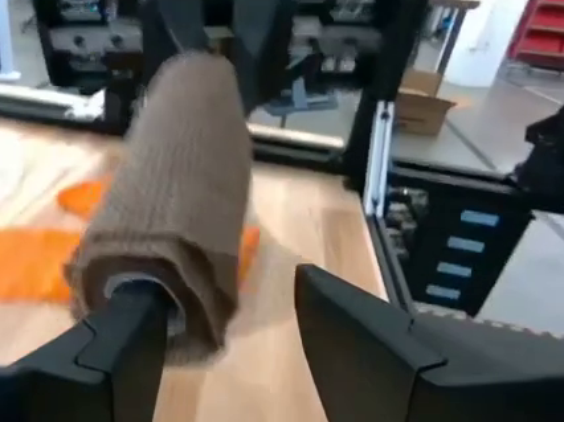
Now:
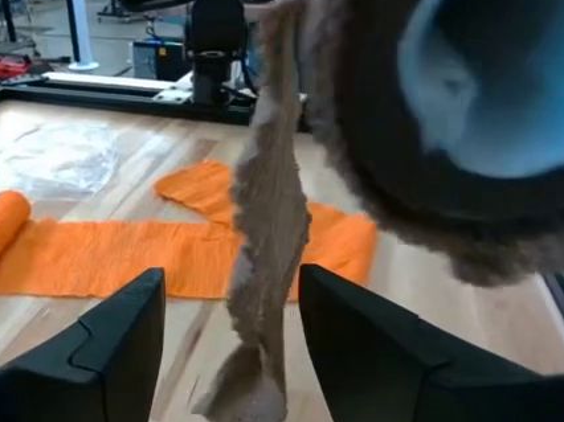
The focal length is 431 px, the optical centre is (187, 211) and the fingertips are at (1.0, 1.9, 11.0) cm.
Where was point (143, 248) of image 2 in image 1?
[41, 254]
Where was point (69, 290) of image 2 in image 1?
out of view
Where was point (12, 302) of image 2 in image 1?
out of view
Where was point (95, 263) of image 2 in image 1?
out of view
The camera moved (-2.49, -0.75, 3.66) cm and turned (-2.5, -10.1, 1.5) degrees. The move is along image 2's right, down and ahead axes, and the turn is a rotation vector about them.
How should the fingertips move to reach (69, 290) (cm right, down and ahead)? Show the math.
In image 1: out of view, so can't triangulate
Estimated depth ≈ 33.0 cm
Right of the camera = (x − centre x) × depth / focal length = (69 − 187) × 33.0 / 431 = -9.0 cm
Down from the camera = (y − centre y) × depth / focal length = (290 − 211) × 33.0 / 431 = 6.0 cm
From the fingertips = (right, down, depth) − fingertips = (-9.0, 6.0, 33.0) − (1.0, 1.9, 11.0) = (-10.0, 4.1, 22.0) cm
Would the fingertips close on that exact spot? no
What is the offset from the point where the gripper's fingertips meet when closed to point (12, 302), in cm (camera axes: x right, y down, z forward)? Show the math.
In image 1: out of view, so can't triangulate
Estimated depth ≈ 32.0 cm
Right of the camera = (x − centre x) × depth / focal length = (12 − 187) × 32.0 / 431 = -13.0 cm
Down from the camera = (y − centre y) × depth / focal length = (302 − 211) × 32.0 / 431 = 6.8 cm
From the fingertips = (right, down, depth) − fingertips = (-13.0, 6.8, 32.0) − (1.0, 1.9, 11.0) = (-14.0, 4.9, 21.0) cm
Would the fingertips close on that exact spot? no
